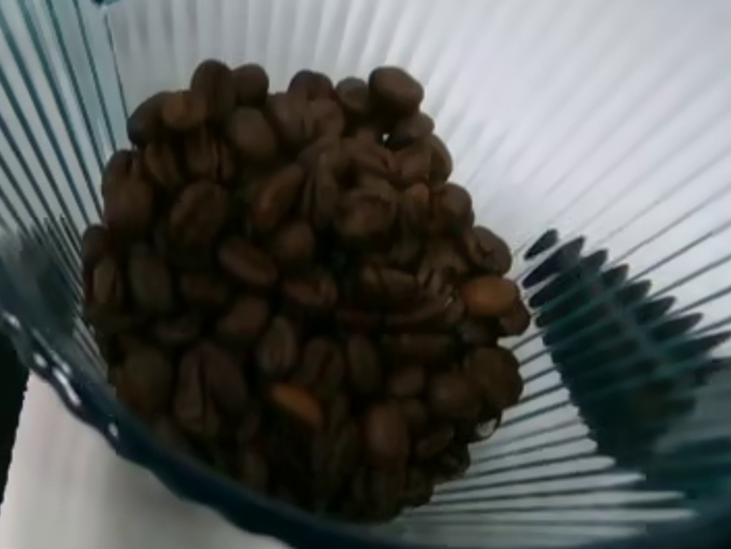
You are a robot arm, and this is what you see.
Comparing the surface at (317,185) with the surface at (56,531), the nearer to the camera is the surface at (317,185).
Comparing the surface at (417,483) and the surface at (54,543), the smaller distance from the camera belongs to the surface at (417,483).
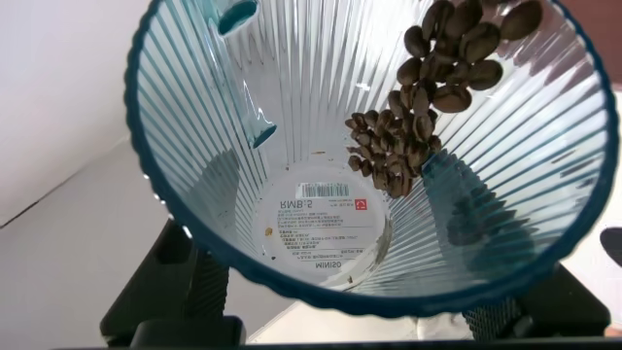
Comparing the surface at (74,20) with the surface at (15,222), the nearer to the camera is the surface at (74,20).
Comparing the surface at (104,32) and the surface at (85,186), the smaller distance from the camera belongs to the surface at (104,32).
